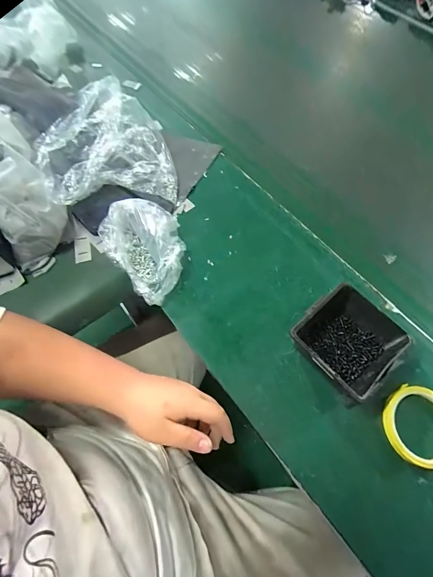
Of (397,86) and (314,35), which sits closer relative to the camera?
(314,35)

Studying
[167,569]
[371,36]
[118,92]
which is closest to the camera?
[167,569]

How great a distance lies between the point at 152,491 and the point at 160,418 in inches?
5.03

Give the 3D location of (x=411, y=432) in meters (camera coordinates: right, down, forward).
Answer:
(0.252, 0.187, 0.398)

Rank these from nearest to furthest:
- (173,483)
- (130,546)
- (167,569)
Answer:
(130,546)
(167,569)
(173,483)

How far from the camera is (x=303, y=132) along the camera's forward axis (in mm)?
1355

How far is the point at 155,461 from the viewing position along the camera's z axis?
1.468 feet

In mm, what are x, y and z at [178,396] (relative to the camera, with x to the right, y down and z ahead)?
(-44, 128, 363)

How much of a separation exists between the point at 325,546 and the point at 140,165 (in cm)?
72.4

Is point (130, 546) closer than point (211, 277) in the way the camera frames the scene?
Yes

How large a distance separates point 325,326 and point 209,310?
0.174 metres

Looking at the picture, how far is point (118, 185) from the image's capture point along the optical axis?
0.554 m

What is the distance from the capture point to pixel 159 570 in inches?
13.68

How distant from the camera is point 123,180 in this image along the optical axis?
21.28 inches

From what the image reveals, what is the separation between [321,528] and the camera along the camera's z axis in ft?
1.709

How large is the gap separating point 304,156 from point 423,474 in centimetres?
134.5

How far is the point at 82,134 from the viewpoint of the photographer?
54.2cm

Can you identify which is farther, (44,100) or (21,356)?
(44,100)

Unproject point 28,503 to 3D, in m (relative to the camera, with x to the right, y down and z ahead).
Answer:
(-0.152, 0.174, 0.249)

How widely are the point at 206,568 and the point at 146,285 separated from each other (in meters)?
0.395

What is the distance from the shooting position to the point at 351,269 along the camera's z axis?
1.684 feet

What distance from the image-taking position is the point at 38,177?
18.57 inches

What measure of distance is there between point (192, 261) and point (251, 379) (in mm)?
210
